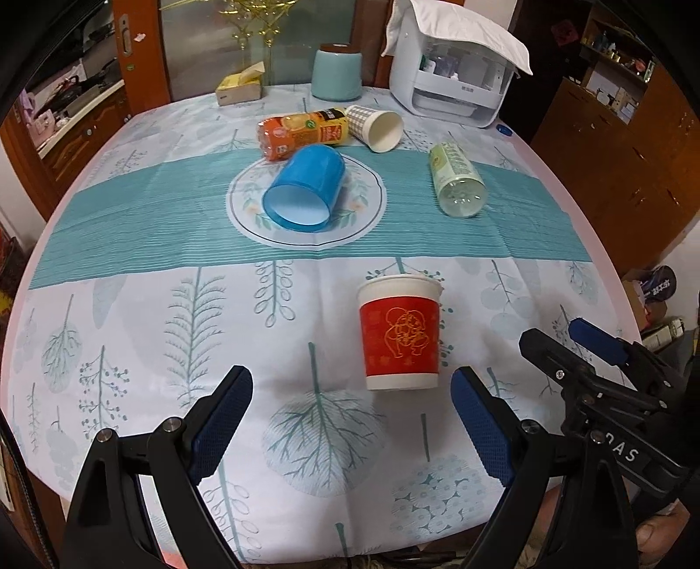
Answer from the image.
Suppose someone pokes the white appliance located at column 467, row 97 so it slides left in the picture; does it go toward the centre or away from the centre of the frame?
toward the centre
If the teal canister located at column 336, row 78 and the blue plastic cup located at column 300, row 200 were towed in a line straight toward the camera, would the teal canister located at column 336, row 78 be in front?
no
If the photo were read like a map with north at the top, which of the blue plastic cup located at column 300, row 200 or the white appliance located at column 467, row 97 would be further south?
the blue plastic cup
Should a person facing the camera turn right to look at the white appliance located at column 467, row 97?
no
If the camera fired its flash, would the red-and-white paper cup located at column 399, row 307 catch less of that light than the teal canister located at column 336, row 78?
no
